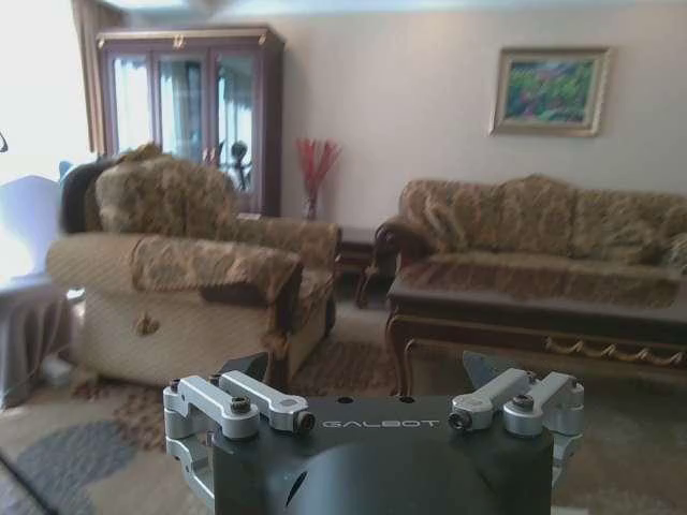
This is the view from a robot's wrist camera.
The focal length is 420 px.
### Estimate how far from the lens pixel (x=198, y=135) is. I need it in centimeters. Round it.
363 cm.

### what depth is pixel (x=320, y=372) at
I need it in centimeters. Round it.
209 cm.

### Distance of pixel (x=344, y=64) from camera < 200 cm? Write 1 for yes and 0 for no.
0

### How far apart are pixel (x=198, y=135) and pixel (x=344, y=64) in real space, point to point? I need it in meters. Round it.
1.39 m.

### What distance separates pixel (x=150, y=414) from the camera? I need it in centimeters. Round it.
165 cm.

